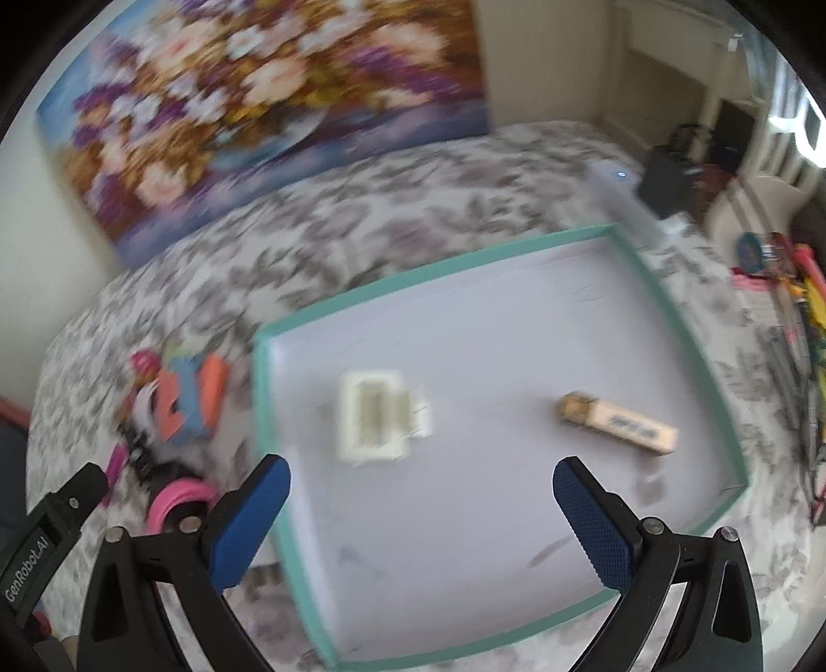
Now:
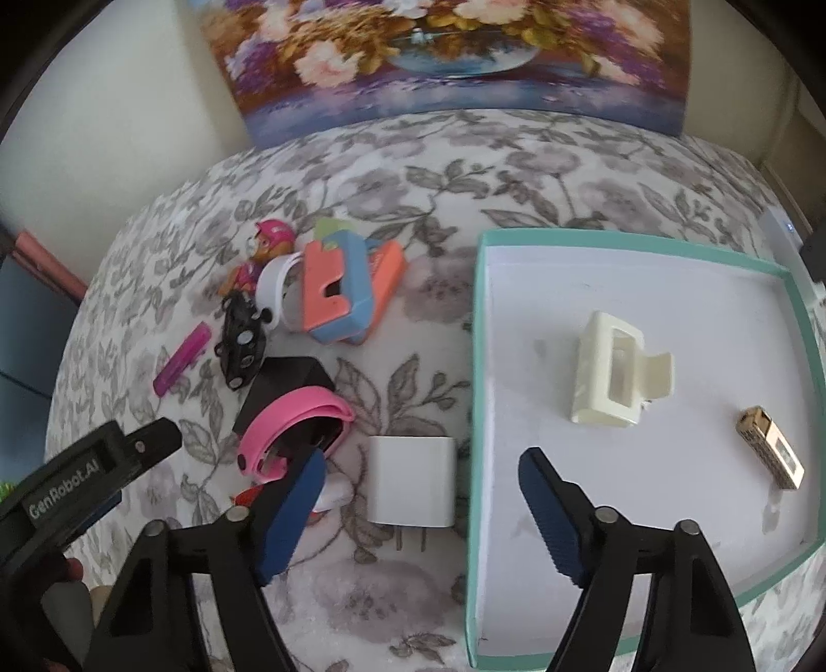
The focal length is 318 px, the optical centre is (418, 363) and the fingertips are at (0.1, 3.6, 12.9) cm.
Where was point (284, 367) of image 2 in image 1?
[165, 469]
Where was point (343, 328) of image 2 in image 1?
[186, 435]
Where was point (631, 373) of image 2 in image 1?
[387, 414]
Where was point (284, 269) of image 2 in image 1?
[146, 396]
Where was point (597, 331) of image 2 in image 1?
[340, 392]
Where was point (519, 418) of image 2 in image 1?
[316, 473]
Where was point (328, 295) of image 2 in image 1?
[172, 413]
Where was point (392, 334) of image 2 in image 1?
[227, 427]
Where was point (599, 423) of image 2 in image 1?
[376, 462]
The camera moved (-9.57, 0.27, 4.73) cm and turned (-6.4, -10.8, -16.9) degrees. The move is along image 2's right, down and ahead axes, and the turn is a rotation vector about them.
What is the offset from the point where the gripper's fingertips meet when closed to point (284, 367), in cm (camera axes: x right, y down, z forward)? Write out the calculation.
Same point in image 1: (165, 469)
Lens distortion: too large to triangulate
Depth by eye ~ 16.8 cm
Right of the camera ~ -7.6 cm
Down from the camera ~ 0.2 cm
Offset = (right, down, depth) - fingertips = (-7.6, 0.2, 16.8) - (0.1, 3.6, 12.9) = (-7.7, -3.4, 3.9) cm
Would the fingertips close on that exact spot? no
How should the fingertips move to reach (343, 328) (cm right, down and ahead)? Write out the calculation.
Same point in image 1: (186, 435)
Lens distortion: too large to triangulate
Depth by eye ~ 16.3 cm
Right of the camera = (x - centre x) * depth / focal length = (343 - 418) * 16.3 / 318 = -3.8 cm
Down from the camera = (y - centre y) * depth / focal length = (328 - 363) * 16.3 / 318 = -1.8 cm
Offset = (right, down, depth) - fingertips = (-3.8, -1.8, 16.3) - (0.1, 3.6, 12.9) = (-3.9, -5.4, 3.4) cm
Would the fingertips close on that exact spot? no
